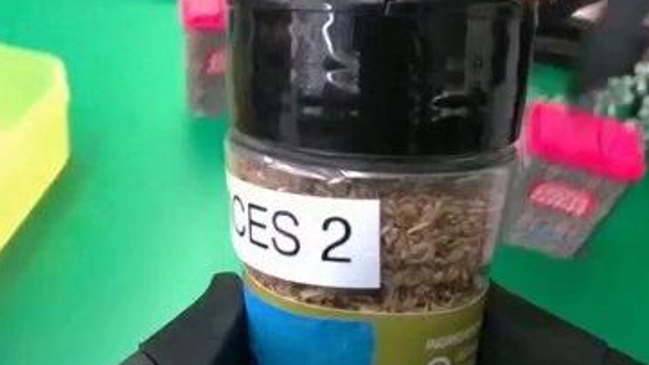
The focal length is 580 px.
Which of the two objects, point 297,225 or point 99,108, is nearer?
point 297,225

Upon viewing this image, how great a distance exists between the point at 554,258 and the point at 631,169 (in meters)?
0.080

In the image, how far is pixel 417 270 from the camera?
0.248 ft

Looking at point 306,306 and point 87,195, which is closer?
point 306,306

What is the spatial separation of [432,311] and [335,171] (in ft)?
0.077

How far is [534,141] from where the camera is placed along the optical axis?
0.338m

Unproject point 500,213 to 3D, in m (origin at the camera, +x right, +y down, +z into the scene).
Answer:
(0.025, 0.004, 0.083)

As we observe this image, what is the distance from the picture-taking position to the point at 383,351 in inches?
3.08

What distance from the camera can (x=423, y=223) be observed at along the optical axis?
0.242 ft

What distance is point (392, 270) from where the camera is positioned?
2.96 inches

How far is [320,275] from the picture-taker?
0.250 ft

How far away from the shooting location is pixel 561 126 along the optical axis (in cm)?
34.5

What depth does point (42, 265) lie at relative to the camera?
1.068 ft

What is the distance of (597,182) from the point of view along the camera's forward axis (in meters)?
0.337

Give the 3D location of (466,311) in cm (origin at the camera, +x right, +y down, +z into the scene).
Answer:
(2.0, 1.8, 8.2)

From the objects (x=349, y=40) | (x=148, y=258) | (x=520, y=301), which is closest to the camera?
(x=349, y=40)

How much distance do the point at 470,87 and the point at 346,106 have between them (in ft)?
0.049

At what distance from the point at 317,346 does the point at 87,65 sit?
435 mm

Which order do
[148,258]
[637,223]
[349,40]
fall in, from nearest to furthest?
[349,40]
[148,258]
[637,223]

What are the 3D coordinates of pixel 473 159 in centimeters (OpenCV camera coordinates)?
(1.8, -0.3, 7.4)

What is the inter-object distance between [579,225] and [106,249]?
28.7 cm

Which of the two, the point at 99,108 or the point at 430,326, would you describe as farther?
the point at 99,108
